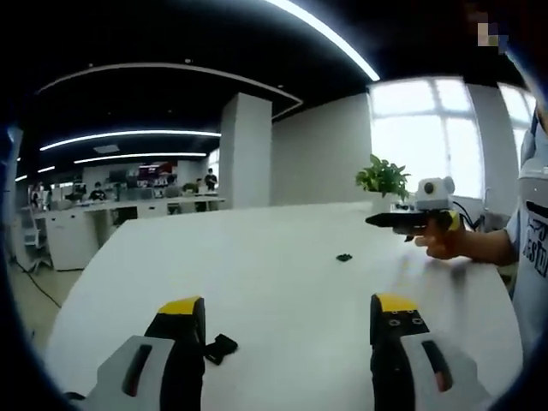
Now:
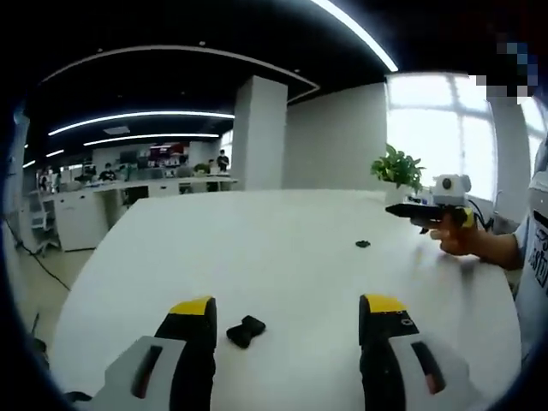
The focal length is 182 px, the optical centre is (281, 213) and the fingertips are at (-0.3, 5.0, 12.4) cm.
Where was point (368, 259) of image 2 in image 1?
[350, 273]
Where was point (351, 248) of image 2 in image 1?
[334, 263]
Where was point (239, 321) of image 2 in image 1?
[213, 339]
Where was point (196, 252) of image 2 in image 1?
[181, 271]
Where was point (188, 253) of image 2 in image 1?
[174, 272]
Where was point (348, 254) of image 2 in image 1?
[329, 269]
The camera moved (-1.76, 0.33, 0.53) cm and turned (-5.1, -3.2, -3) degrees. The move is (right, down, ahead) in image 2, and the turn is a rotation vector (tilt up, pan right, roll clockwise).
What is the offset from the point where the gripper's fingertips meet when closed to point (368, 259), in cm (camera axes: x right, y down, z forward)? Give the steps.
In image 1: (350, 273)
Lens distortion: too large to triangulate
Estimated depth: about 25.9 cm
Right of the camera: about 13.9 cm
Down from the camera: about 7.4 cm
Offset = (right, down, depth) - fingertips = (13.9, 7.4, 25.9) - (-0.3, 5.0, 12.4) = (14.2, 2.4, 13.5) cm
Is that point where the fingertips would close? no
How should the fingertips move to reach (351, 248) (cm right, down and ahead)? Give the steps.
In image 1: (334, 263)
Lens distortion: small
Corrected for the turn = (334, 263) rotated by (5.1, 3.2, 3) degrees = (342, 250)
Disparity in x = 342 - 351 = -9 px, too small to triangulate
Estimated depth: about 30.1 cm
Right of the camera: about 12.4 cm
Down from the camera: about 6.3 cm
Offset = (right, down, depth) - fingertips = (12.4, 6.3, 30.1) - (-0.3, 5.0, 12.4) = (12.7, 1.3, 17.7) cm
Is that point where the fingertips would close? no
